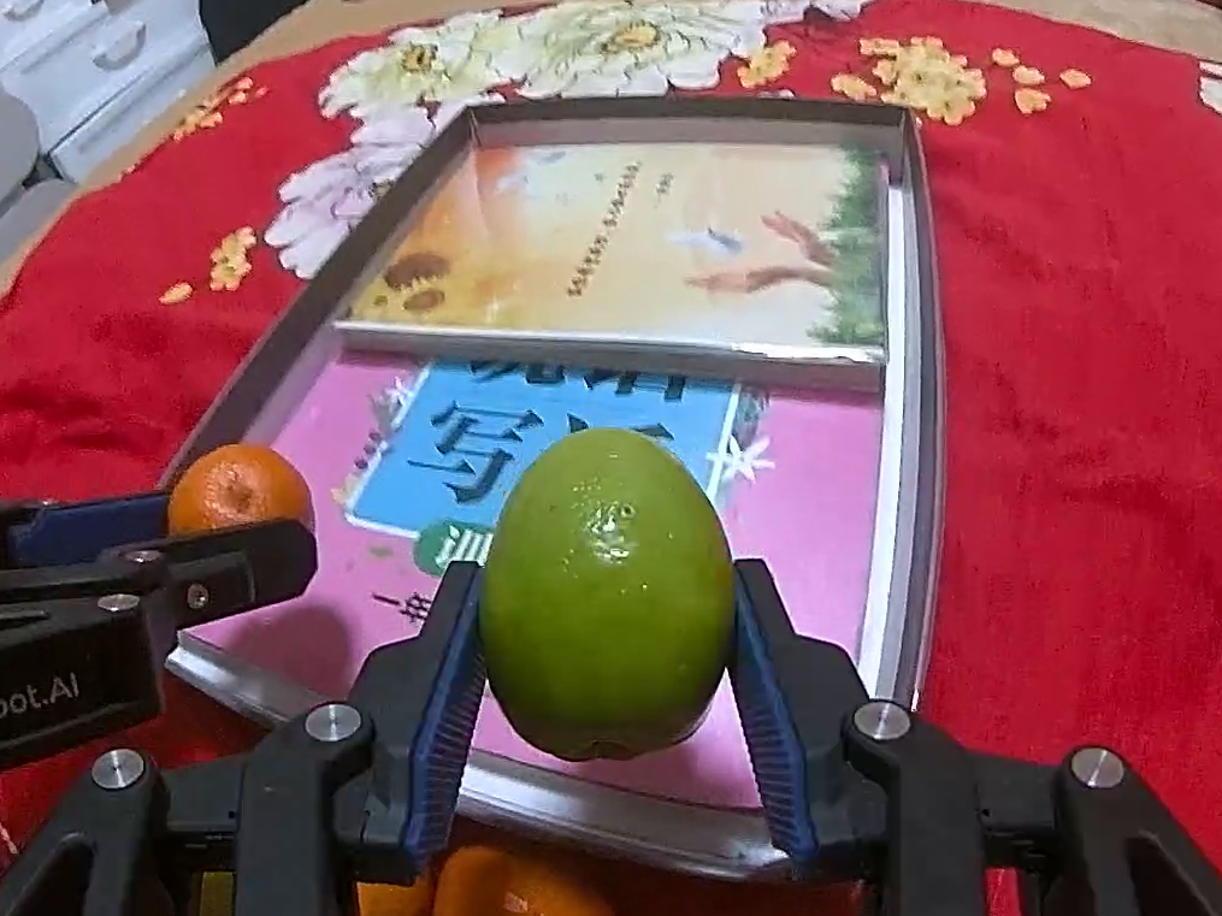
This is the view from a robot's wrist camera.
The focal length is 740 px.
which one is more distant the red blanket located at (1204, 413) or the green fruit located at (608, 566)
The red blanket.
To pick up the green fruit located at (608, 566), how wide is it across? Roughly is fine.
Approx. 4 centimeters.
